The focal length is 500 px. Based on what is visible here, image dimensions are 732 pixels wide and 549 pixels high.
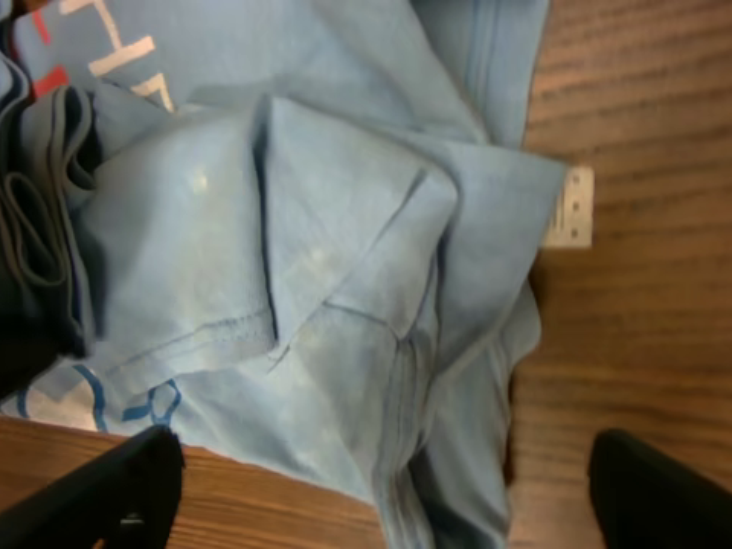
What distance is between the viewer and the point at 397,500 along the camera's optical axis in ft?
0.52

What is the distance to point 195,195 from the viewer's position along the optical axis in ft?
0.59

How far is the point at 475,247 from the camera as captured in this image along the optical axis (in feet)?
0.50

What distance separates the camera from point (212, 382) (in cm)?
20.4

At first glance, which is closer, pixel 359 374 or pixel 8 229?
pixel 359 374

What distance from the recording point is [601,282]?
0.533 feet

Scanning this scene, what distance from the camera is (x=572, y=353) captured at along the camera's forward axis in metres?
0.17

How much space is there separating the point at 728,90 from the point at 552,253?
2.72 inches

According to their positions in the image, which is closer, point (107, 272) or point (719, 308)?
point (719, 308)

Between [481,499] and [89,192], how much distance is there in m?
0.19

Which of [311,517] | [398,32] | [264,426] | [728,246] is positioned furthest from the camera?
[311,517]

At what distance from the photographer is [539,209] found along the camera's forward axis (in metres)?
0.15

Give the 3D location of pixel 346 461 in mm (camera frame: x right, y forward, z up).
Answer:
(-6, 173, -65)

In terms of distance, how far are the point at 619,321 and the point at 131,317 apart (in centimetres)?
19.0

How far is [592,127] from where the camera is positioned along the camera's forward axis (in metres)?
0.15

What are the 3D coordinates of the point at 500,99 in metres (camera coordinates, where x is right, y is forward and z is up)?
(0.045, 0.162, 0.058)

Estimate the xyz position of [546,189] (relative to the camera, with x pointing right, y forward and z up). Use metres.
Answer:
(0.055, 0.147, 0.026)

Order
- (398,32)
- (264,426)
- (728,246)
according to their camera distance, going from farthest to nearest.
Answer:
1. (264,426)
2. (398,32)
3. (728,246)

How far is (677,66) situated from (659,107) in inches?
0.49

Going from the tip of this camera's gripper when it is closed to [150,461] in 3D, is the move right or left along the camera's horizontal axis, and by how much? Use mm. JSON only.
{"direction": "left", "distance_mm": 39}

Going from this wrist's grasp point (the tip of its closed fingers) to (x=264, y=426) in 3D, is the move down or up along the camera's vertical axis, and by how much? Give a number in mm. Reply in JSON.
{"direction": "down", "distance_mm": 25}

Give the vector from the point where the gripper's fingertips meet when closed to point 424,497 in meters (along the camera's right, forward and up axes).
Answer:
(0.017, 0.077, -0.044)

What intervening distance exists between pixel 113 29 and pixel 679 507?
24.5 cm

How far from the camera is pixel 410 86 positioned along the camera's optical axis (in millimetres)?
170

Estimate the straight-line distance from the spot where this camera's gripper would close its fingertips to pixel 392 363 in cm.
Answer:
6.6

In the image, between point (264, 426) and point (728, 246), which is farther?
point (264, 426)

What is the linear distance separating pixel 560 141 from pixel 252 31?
0.12m
